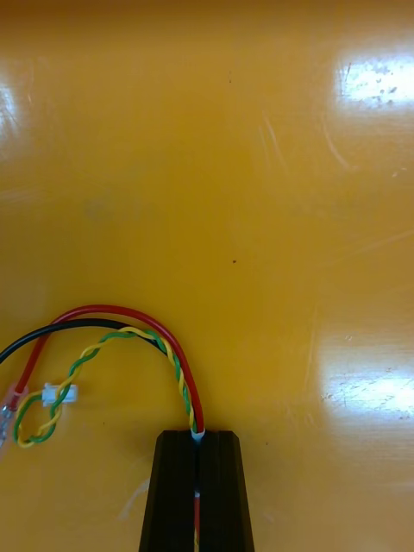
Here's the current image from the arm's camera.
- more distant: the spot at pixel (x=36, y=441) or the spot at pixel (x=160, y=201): The spot at pixel (x=36, y=441).
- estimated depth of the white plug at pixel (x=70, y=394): 97 millimetres.
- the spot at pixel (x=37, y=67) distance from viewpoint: 72 millimetres.
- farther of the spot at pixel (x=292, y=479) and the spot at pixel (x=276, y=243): The spot at pixel (x=292, y=479).
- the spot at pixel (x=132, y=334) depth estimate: 91 millimetres.
